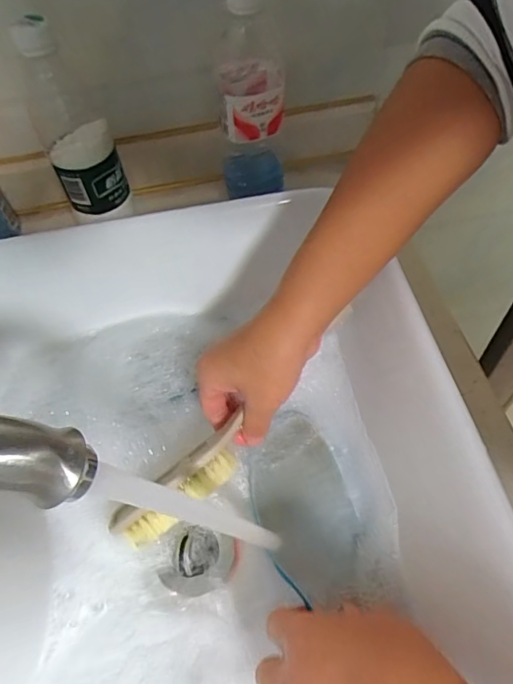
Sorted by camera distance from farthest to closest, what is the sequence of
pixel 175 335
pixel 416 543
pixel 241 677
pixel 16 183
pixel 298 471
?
pixel 16 183 > pixel 175 335 > pixel 298 471 > pixel 416 543 > pixel 241 677

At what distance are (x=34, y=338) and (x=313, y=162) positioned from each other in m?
0.391

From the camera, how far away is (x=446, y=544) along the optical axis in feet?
1.065

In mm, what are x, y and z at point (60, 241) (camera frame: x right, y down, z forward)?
(-156, -80, 387)

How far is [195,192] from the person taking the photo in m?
0.608

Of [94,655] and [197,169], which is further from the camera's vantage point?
[197,169]

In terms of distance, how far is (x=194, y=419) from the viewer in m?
0.396

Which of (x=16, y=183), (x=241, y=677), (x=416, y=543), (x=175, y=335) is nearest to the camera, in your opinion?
(x=241, y=677)

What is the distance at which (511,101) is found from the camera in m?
0.287

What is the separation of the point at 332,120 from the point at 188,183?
192mm

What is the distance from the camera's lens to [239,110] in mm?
451

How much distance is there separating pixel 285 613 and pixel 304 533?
75 mm

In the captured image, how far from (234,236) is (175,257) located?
5.3 cm

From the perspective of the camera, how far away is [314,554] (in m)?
0.334

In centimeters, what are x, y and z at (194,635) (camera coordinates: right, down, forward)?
(-4.0, 19.2, 31.8)

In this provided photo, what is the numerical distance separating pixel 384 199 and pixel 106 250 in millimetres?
226

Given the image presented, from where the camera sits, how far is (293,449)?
14.81 inches

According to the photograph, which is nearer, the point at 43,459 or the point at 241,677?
the point at 43,459

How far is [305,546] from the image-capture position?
0.339 metres

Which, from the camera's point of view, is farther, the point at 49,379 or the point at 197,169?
the point at 197,169

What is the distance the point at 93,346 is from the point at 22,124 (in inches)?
11.51

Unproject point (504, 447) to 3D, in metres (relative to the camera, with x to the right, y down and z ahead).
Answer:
(0.207, 0.088, 0.404)

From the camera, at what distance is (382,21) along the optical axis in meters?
0.517
